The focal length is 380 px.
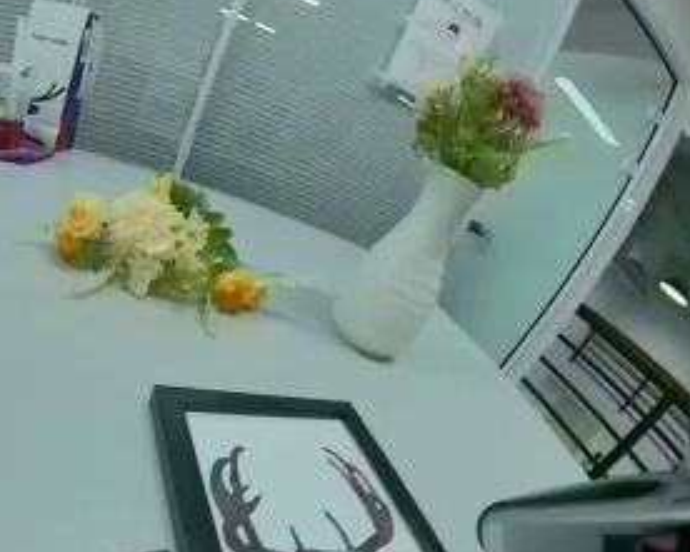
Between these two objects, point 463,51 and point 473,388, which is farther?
point 473,388

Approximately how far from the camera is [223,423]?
0.645 feet

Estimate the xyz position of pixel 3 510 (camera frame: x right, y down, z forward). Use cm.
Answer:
(-13.2, 9.0, 8.8)

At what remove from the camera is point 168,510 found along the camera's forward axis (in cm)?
13.6

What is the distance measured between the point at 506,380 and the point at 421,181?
108.2 cm

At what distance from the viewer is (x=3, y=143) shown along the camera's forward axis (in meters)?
0.46

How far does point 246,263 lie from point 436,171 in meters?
0.26

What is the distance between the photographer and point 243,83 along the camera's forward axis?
120.0 centimetres

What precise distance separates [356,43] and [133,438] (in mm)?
1425

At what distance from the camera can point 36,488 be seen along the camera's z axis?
0.346 ft

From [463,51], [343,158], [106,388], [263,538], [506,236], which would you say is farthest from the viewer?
[506,236]

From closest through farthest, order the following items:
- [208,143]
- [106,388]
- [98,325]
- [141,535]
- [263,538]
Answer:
[141,535] → [263,538] → [106,388] → [98,325] → [208,143]

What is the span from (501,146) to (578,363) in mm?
2750

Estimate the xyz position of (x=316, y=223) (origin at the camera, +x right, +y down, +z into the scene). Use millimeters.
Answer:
(-106, -204, 1489)

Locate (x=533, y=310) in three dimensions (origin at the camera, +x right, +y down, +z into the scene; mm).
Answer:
(1064, 162, 2135)

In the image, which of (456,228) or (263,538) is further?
(456,228)

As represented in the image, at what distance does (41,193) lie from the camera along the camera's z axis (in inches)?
15.69

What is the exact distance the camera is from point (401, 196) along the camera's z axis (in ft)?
5.11

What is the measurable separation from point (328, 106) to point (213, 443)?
4.369ft

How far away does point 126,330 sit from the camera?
239mm

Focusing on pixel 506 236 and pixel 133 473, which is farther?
pixel 506 236

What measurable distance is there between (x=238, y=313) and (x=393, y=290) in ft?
0.51

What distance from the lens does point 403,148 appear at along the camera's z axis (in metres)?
1.48
